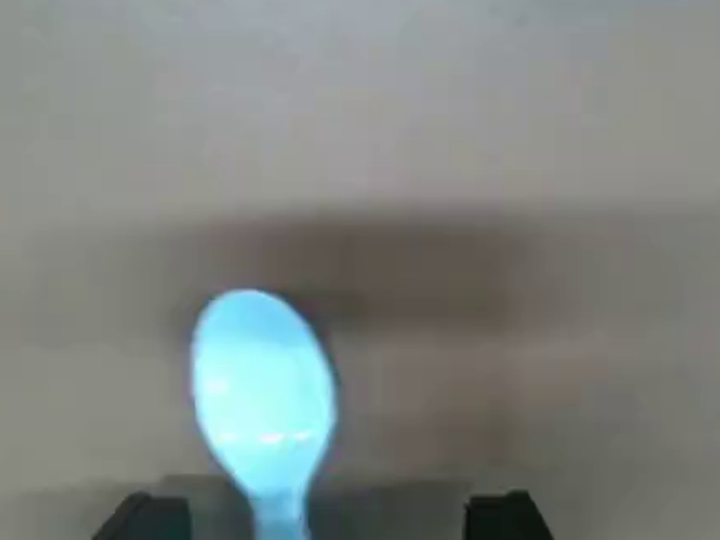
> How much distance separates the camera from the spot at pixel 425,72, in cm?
14.4 centimetres
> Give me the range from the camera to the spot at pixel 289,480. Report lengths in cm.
15.6 centimetres
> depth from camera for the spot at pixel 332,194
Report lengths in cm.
15.0 centimetres
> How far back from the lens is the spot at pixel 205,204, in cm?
15.2 centimetres
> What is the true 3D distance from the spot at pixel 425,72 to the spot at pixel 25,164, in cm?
9.4 centimetres
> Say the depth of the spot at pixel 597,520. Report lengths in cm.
16.5 centimetres
